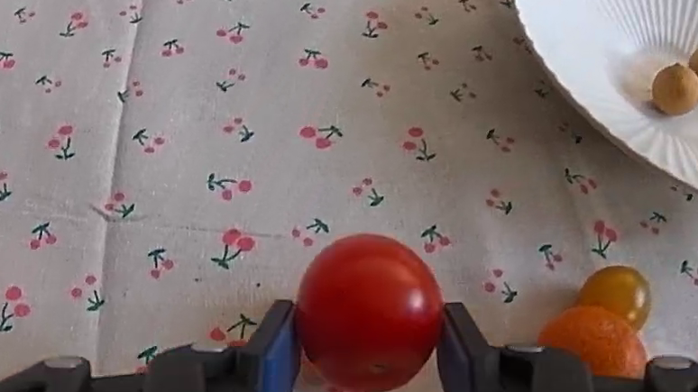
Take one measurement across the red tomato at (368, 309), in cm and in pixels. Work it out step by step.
Real span ≈ 3.5 cm
Opposite edges: (349, 237), (390, 390)
Apparent span = √((390 − 349)² + (390 − 237)²) = 158 px
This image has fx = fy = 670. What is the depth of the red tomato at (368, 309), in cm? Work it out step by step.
Depth = focal length × real span / apparent span = 670 × 3.5 / 158 = 14.8 cm
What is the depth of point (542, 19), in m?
0.32
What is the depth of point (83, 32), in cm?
31.2
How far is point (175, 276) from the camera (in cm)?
23.9
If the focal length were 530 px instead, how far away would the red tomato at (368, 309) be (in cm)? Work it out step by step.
Depth = focal length × real span / apparent span = 530 × 3.5 / 158 = 11.7 cm
